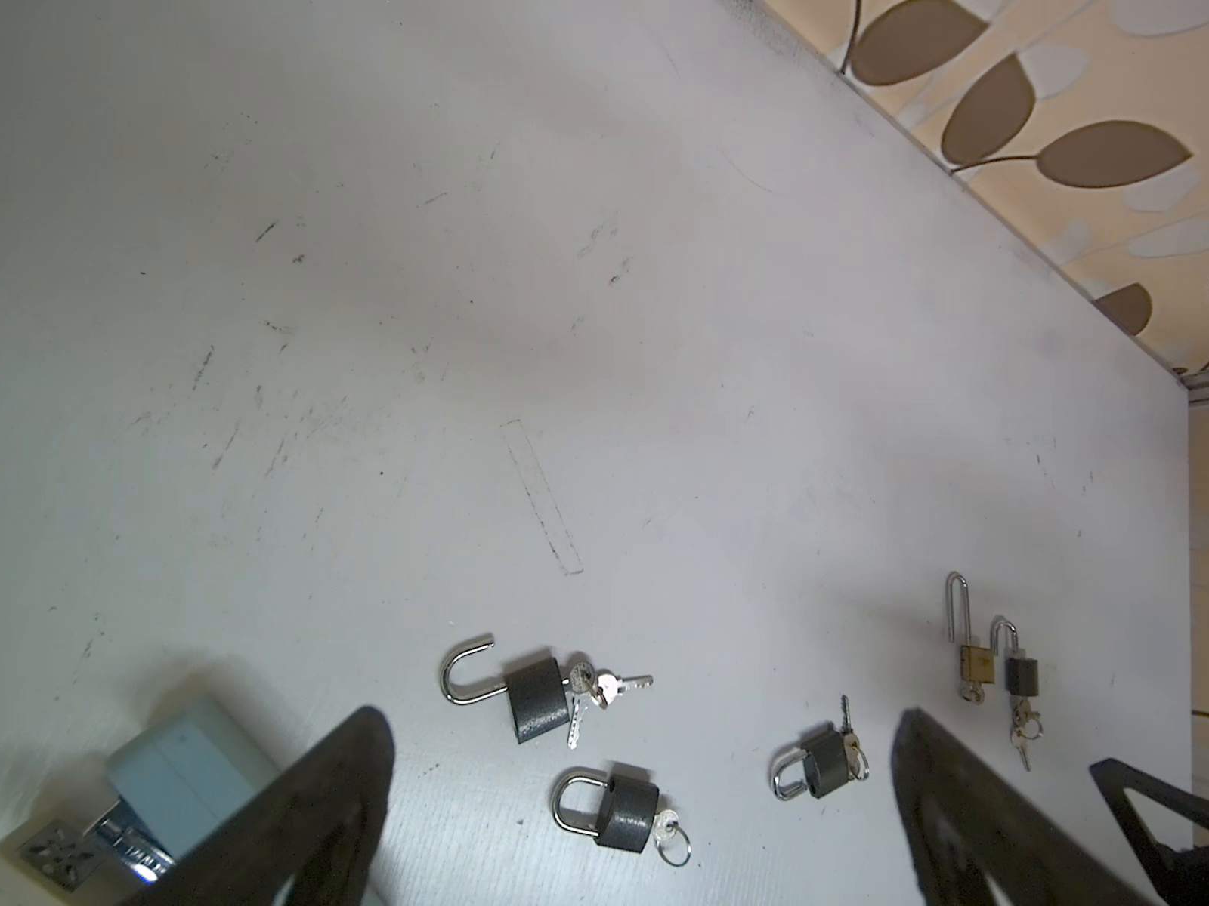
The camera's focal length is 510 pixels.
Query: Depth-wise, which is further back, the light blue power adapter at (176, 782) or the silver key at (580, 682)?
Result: the silver key
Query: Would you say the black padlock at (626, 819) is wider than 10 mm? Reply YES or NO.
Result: YES
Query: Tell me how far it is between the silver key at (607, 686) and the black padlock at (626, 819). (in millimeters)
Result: around 63 mm
